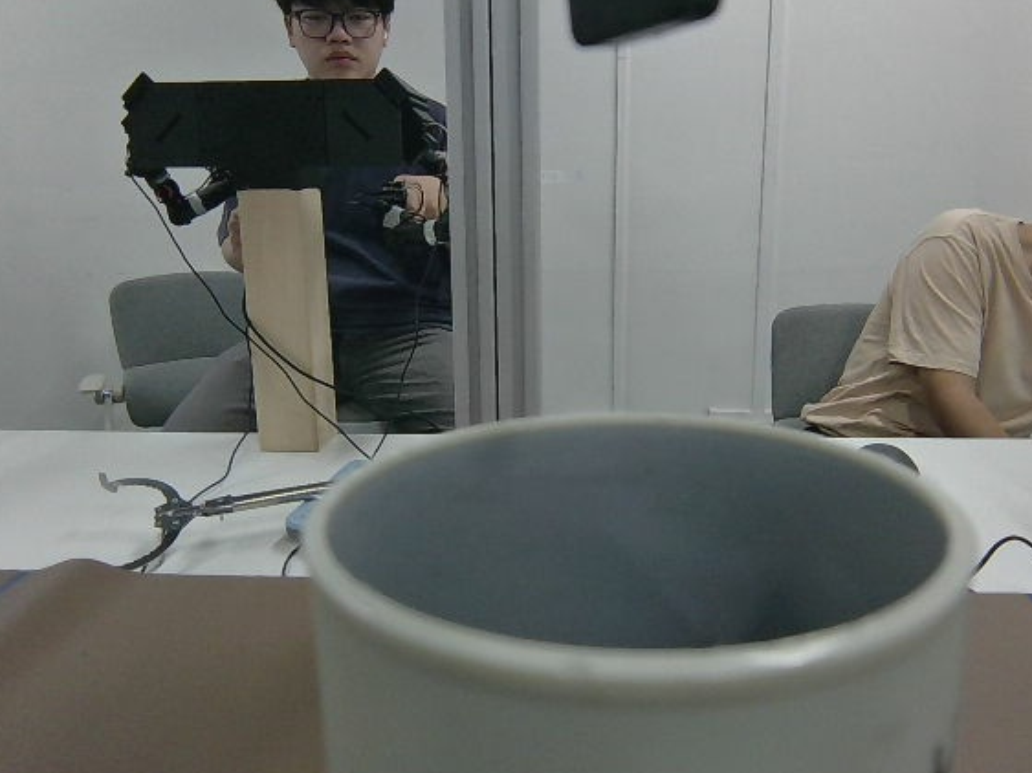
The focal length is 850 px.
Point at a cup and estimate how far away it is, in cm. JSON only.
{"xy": [620, 607], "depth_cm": 15.4}
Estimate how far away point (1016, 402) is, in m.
1.494
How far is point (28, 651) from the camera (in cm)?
58.1
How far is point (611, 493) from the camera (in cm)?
15.4
